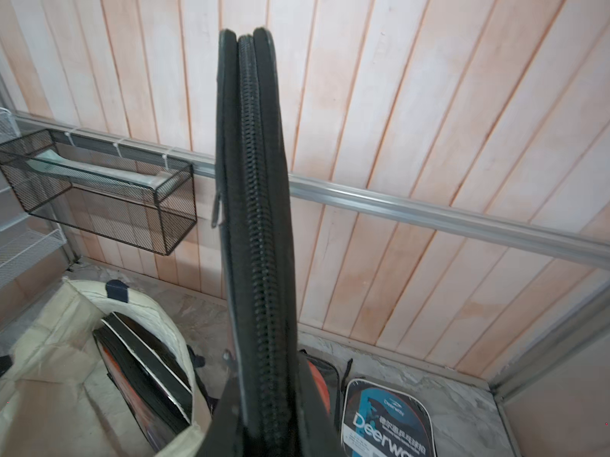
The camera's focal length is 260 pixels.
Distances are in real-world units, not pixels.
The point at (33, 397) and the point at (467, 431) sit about 77cm from each other.
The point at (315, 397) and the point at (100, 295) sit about 45cm from each other.
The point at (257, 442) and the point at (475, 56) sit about 44cm from each other.
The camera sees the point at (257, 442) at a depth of 6cm.
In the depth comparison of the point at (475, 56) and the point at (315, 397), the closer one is the point at (315, 397).
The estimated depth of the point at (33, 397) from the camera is 33cm.
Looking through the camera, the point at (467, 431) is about 56cm away.
